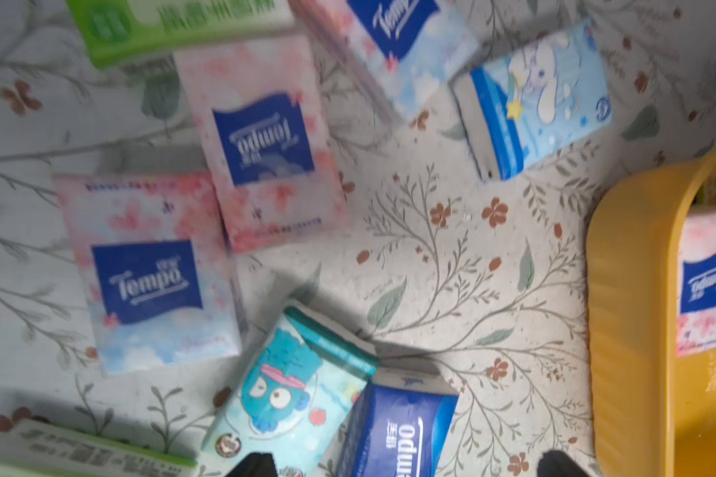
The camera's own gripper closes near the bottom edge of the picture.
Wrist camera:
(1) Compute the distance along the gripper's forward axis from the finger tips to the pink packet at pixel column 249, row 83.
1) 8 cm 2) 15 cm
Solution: 1) 8 cm
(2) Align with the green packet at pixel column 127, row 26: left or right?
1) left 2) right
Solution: 1) left
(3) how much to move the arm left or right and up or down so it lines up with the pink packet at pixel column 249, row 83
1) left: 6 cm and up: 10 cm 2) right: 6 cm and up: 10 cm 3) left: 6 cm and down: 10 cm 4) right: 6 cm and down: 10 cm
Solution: 1) left: 6 cm and up: 10 cm
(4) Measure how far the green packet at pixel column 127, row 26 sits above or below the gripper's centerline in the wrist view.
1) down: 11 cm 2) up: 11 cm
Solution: 2) up: 11 cm
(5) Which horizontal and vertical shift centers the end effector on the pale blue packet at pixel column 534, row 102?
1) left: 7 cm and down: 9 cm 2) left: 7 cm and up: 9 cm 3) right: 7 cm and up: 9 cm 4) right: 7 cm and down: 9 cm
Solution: 3) right: 7 cm and up: 9 cm
